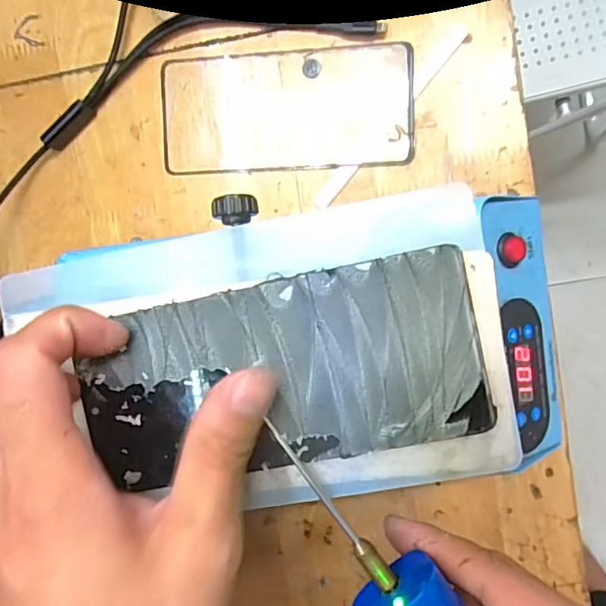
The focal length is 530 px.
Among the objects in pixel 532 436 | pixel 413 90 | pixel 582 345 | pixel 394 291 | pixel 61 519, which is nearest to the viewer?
pixel 61 519

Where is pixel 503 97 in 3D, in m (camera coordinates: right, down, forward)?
(0.117, -0.120, 0.308)

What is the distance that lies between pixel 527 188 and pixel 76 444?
0.276 meters

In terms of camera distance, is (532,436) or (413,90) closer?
(532,436)

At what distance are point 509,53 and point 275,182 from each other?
0.156 m

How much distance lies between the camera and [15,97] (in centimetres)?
33.9

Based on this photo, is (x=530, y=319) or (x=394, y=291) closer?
(x=394, y=291)

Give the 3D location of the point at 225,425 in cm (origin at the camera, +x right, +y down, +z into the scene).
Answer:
(-2.6, 4.1, 17.6)

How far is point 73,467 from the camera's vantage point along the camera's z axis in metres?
0.162

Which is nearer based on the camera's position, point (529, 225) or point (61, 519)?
point (61, 519)

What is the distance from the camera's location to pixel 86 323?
183 millimetres

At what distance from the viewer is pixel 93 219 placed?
34.1 cm

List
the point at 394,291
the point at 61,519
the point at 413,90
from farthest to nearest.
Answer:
the point at 413,90
the point at 394,291
the point at 61,519

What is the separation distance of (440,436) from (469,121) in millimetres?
203

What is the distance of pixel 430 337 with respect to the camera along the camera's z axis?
190 mm

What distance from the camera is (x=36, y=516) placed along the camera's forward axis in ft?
0.512

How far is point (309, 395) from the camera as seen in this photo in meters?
0.198

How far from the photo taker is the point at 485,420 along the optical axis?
0.189 meters

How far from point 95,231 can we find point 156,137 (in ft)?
0.237

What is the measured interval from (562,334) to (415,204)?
0.924 m

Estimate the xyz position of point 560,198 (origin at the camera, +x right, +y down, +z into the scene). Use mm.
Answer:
(469, -190, 962)

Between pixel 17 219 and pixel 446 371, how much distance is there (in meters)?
0.296

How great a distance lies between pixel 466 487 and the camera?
33.0cm
